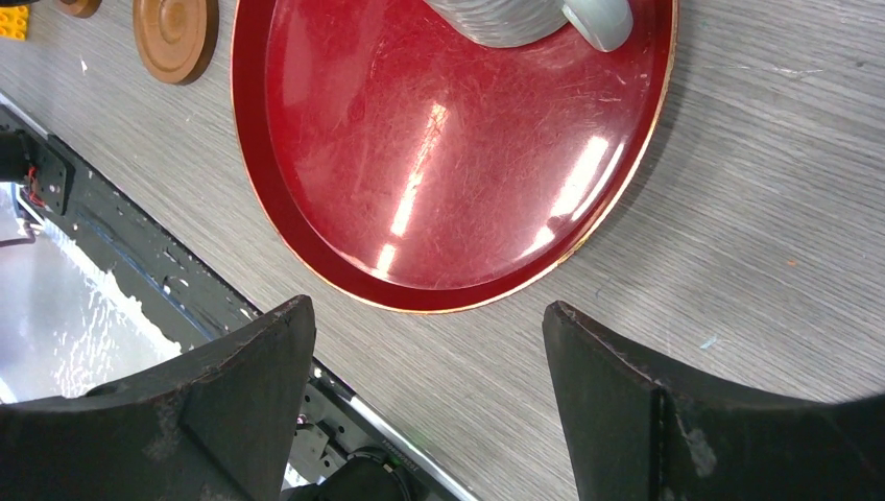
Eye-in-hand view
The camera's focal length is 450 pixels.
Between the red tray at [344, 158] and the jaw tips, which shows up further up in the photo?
The red tray at [344, 158].
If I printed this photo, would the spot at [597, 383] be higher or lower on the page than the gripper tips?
Lower.
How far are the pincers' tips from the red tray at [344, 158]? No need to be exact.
8 in.
